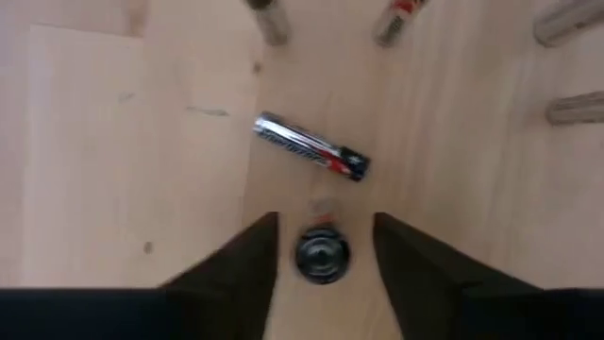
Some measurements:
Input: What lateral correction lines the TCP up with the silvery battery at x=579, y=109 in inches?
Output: Right: 4 inches.
